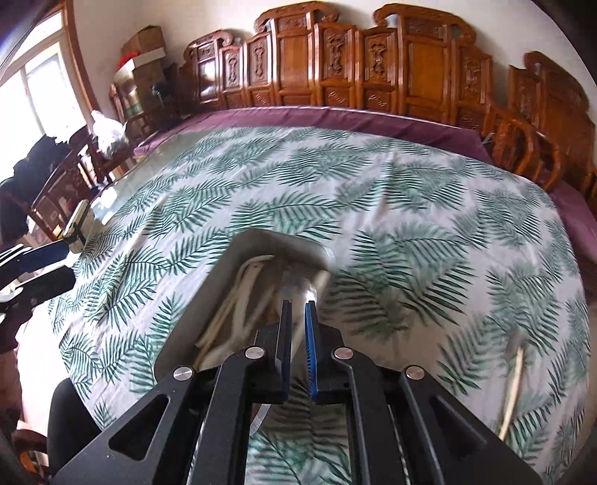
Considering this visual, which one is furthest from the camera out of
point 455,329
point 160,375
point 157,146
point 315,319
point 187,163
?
point 157,146

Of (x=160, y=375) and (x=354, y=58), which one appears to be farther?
(x=354, y=58)

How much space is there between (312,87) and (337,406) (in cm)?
134.5

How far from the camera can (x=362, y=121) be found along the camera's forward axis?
85.2 cm

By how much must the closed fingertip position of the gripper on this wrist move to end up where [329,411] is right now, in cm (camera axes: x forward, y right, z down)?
(5.4, 3.0, 11.8)

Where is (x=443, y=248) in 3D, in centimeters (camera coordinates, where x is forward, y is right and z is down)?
(28.0, 20.9, -0.5)

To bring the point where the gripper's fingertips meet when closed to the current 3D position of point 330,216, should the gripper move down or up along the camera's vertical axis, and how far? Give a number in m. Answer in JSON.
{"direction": "up", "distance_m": 0.091}

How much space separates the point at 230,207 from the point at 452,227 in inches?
14.87

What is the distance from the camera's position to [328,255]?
9.42 inches

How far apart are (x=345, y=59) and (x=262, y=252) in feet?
3.837

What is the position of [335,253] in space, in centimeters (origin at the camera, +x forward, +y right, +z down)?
(30.1, 5.1, 0.2)

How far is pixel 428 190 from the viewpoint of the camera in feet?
1.181

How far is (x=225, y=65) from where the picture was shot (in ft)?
3.680

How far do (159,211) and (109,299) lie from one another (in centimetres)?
22.0

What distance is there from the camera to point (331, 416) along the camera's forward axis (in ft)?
0.589

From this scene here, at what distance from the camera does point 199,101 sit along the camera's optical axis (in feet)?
4.518

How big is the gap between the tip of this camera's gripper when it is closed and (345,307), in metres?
0.137

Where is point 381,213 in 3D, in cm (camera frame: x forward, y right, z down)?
(33.6, 13.1, -5.9)

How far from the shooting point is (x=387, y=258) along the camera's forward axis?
0.932ft

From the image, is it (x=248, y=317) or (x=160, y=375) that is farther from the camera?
(x=248, y=317)

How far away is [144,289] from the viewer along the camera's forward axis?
0.305m

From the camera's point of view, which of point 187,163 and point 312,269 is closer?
point 312,269

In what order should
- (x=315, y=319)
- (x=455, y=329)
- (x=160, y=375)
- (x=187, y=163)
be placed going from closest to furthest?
(x=315, y=319)
(x=160, y=375)
(x=455, y=329)
(x=187, y=163)

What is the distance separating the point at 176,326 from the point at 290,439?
16.0 cm

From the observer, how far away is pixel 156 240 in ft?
1.223

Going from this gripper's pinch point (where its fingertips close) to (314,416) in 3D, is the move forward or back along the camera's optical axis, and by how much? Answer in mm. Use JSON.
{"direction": "forward", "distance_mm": 52}

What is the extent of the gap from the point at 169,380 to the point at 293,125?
103.0cm
